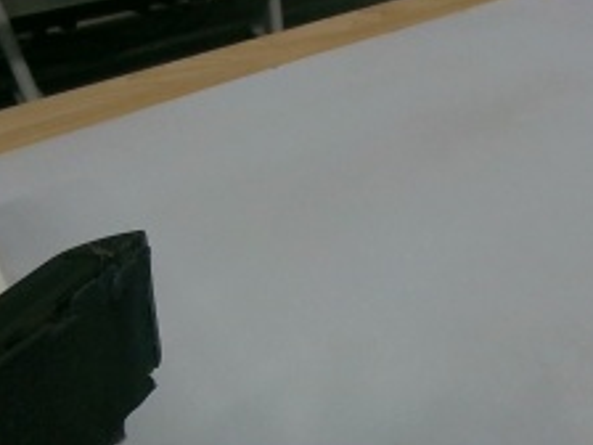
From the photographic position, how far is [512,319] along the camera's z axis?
0.24 metres

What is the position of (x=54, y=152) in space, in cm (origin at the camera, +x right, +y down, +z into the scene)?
(-14.2, -4.1, 36.7)

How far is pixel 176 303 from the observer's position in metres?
0.27

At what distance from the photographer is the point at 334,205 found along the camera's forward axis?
31.2cm

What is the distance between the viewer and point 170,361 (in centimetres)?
24.1

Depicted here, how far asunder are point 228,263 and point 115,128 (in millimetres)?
152

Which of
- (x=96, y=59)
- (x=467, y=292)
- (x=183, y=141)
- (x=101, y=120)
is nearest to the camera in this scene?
(x=467, y=292)

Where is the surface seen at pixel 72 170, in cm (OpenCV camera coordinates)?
(-12.5, -2.9, 35.1)

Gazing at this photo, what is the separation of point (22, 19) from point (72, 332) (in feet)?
5.62

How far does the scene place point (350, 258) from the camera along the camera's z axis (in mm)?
280

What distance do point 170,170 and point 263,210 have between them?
68mm

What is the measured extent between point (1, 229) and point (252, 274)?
13.5cm

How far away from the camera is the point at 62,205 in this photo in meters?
0.33

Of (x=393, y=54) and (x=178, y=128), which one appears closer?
(x=178, y=128)

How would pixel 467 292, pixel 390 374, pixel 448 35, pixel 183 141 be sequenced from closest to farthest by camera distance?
pixel 390 374, pixel 467 292, pixel 183 141, pixel 448 35

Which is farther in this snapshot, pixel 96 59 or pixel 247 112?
pixel 96 59

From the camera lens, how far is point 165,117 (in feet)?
1.28

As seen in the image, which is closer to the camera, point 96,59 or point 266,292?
point 266,292

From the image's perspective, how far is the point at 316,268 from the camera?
0.28m

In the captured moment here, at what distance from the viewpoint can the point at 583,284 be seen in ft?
0.83

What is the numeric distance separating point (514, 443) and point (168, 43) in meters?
1.96

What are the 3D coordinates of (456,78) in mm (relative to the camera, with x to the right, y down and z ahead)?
(119, -107, 416)

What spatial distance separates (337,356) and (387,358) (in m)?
0.02
